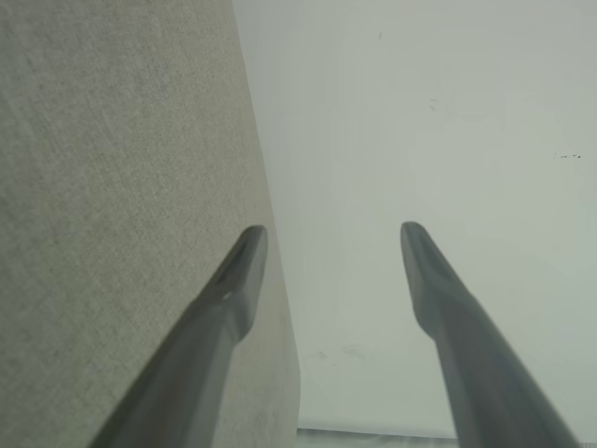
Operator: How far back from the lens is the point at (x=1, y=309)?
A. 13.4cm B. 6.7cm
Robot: A
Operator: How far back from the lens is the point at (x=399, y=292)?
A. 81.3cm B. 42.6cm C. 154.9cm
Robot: A
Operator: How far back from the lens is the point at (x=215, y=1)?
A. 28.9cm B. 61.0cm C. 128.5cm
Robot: A
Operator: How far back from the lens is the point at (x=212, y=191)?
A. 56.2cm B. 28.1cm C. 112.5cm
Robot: B
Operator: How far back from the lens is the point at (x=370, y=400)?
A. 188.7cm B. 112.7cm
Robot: B
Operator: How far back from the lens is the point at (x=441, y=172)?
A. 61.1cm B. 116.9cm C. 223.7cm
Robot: A
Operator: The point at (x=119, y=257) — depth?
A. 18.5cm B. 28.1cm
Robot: A
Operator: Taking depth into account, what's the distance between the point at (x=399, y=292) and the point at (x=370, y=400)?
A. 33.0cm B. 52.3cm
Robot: B
